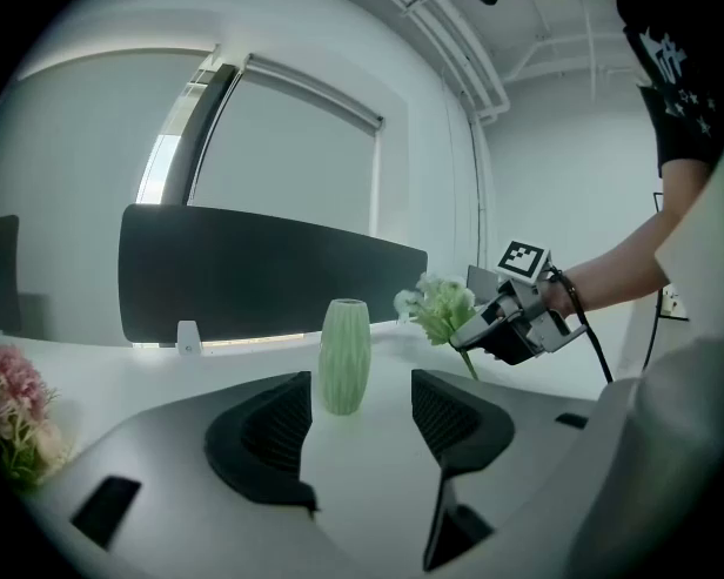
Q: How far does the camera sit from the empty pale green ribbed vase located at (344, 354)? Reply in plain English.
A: About 165 millimetres.
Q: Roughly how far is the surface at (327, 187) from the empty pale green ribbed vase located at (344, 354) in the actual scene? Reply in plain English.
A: Close to 665 millimetres.
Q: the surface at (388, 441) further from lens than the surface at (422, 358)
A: no
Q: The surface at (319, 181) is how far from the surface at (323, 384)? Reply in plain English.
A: Looks like 681 millimetres.
